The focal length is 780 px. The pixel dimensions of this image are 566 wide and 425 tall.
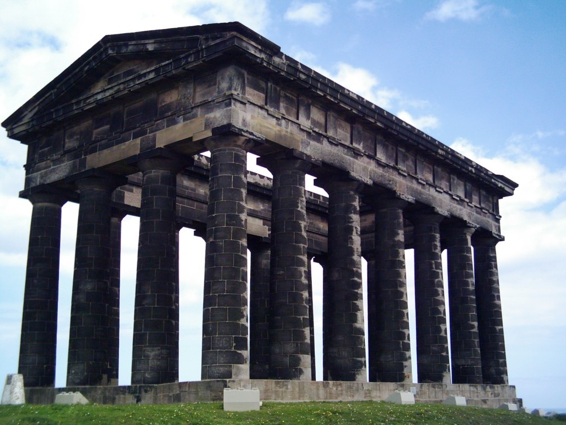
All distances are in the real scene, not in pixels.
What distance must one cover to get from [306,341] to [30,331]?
16.8m

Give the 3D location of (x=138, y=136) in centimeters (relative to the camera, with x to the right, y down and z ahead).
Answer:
(-778, -410, 4163)

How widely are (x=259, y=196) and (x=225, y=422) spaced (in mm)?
29027

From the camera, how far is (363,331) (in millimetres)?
43058

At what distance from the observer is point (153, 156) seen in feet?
132

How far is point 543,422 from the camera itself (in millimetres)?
42547

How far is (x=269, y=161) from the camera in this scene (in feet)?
136

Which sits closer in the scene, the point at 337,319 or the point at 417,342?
the point at 337,319

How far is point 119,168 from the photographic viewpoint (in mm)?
43198

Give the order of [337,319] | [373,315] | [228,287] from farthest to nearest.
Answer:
[373,315]
[337,319]
[228,287]

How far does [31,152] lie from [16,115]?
2.45m

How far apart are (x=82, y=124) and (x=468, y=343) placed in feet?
99.5

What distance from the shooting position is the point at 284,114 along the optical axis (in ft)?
134

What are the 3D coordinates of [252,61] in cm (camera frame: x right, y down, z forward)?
(-152, -746, 3819)

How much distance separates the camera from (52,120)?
46.0m

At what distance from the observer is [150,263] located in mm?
39039

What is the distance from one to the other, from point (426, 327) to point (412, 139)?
12.4m

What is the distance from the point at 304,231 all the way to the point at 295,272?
237 cm

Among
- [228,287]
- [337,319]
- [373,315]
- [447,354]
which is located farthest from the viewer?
[373,315]

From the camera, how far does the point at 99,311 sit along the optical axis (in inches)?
1675

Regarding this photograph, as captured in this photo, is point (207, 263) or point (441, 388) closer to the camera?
point (207, 263)

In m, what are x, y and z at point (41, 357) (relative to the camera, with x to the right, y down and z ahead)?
(-13.76, 8.23, 44.17)

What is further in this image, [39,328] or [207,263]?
[39,328]
